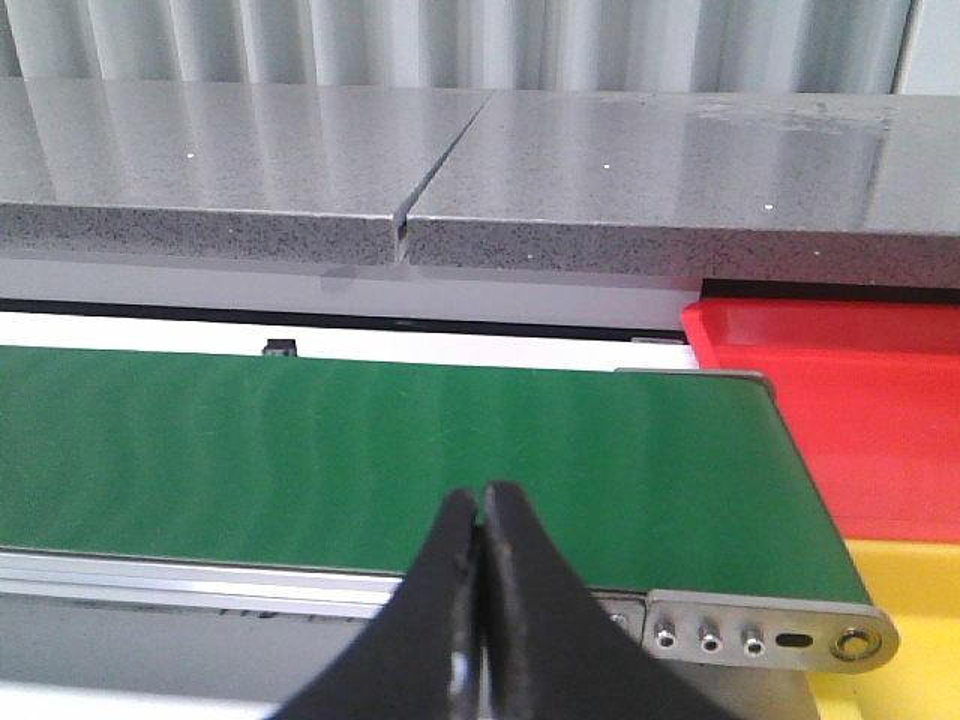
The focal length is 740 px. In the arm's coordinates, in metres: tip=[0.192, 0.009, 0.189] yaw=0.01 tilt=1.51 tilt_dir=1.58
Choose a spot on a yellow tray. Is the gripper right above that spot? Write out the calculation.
Yellow tray: at (914, 632)
Spot straight below the gripper: below the image
Offset right in the image ≈ 0.187 m
Offset up in the image ≈ 0.149 m
Image right, in the arm's axes = (cos(yaw), sin(yaw)) = (cos(0.01), sin(0.01)) = (1.000, 0.010)
Image up, in the arm's axes = (-sin(yaw), cos(yaw)) = (-0.010, 1.000)
Move = offset right × image right + offset up × image up = 0.187 × (1.000, 0.010) + 0.149 × (-0.010, 1.000) = (0.186, 0.151) m
New position = tip + move = (0.192, 0.009) + (0.186, 0.151) = (0.378, 0.160) m
Length of the move = √(0.186² + 0.151²) = 0.240 m
Lined up (within 0.02 m)? 0.240 ≥ 0.02, so no
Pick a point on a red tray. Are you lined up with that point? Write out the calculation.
Red tray: at (840, 405)
Spot straight below the gripper: below the image
Offset right in the image ≈ 0.233 m
Offset up in the image ≈ 0.333 m
Image right, in the arm's axes = (cos(yaw), sin(yaw)) = (cos(0.01), sin(0.01)) = (1.000, 0.010)
Image up, in the arm's axes = (-sin(yaw), cos(yaw)) = (-0.010, 1.000)
Move = offset right × image right + offset up × image up = 0.233 × (1.000, 0.010) + 0.333 × (-0.010, 1.000) = (0.230, 0.335) m
New position = tip + move = (0.192, 0.009) + (0.230, 0.335) = (0.422, 0.344) m
Length of the move = √(0.230² + 0.335²) = 0.406 m
Lined up (within 0.02 m)? 0.406 ≥ 0.02, so no
